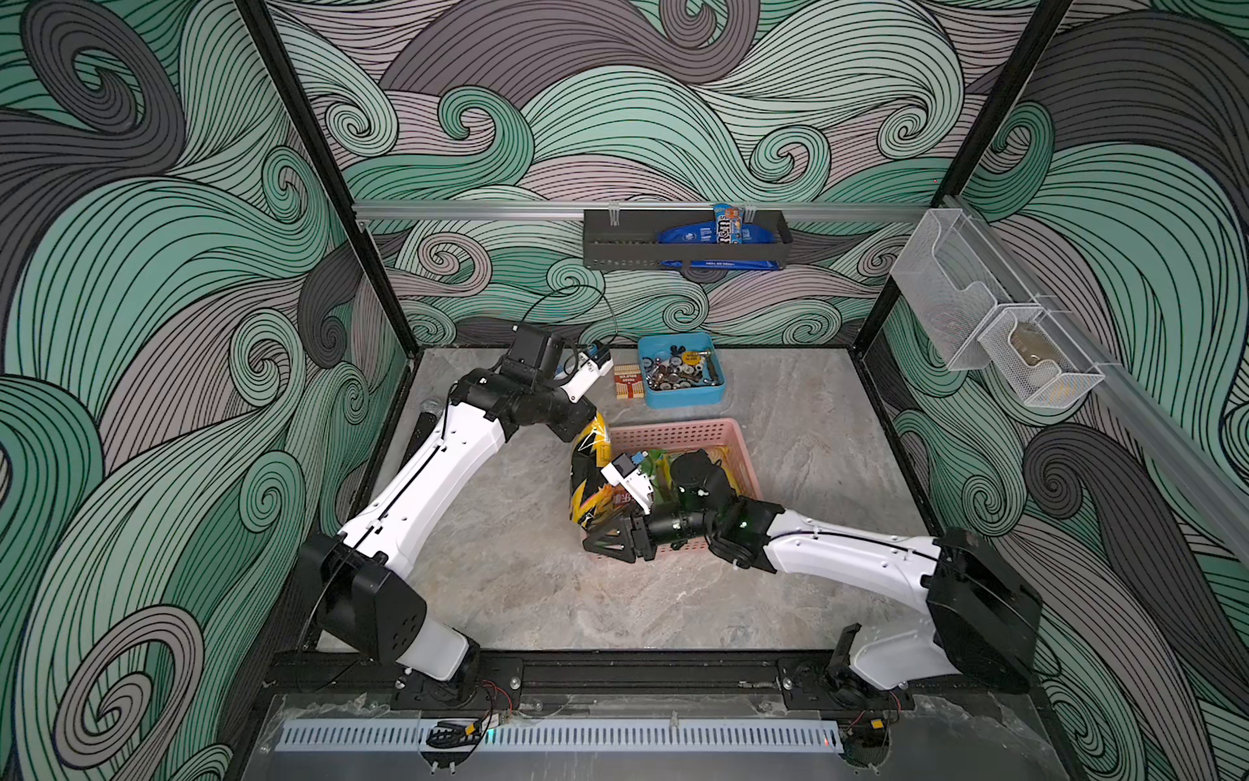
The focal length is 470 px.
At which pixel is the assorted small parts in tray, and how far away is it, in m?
(682, 369), 1.173 m
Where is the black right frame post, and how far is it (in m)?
(879, 303), 1.156 m
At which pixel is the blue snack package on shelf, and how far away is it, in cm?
(727, 227), 91.5 cm
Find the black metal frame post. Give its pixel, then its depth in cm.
(358, 241), 100.3 cm
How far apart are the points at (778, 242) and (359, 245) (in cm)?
88.1
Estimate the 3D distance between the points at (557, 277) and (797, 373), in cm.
64.3
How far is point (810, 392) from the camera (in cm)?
113.9
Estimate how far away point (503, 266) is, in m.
1.102
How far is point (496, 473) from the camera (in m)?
1.000
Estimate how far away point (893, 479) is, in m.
0.992
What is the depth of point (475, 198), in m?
0.974
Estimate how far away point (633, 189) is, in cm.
95.8
